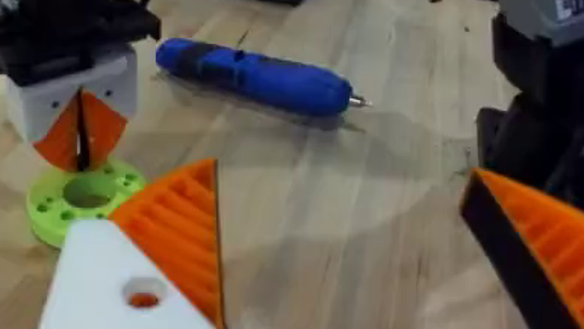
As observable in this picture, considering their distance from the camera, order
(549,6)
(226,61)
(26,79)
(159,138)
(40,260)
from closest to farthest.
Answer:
(26,79), (40,260), (549,6), (159,138), (226,61)

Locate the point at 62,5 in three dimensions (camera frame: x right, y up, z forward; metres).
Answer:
(-0.126, 0.088, 0.289)

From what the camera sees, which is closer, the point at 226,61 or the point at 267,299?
the point at 267,299

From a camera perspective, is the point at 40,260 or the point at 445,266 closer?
the point at 40,260

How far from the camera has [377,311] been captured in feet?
1.21

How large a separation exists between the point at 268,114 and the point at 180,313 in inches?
16.87

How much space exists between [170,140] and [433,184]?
0.762ft

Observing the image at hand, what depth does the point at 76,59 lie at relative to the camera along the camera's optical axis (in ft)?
1.05

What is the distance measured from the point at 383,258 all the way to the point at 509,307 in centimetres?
8.5

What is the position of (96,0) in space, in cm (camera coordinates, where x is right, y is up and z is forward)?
(-11.1, 9.3, 29.9)

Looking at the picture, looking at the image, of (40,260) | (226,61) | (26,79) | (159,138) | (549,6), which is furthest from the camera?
(226,61)

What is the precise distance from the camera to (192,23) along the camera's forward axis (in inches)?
27.70

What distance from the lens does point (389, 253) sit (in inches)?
16.37

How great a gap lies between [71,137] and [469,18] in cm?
66.3

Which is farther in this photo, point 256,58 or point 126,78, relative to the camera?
point 256,58

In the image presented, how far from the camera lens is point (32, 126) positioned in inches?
13.43

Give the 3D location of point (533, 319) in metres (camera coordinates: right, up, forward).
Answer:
(0.077, -0.050, 0.192)

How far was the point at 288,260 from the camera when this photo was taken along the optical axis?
393 millimetres

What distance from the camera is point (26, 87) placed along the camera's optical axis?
1.034 ft

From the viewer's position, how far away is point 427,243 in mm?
432

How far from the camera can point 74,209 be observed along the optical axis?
365 millimetres

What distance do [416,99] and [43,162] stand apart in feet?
1.29

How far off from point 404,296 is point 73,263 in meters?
0.29
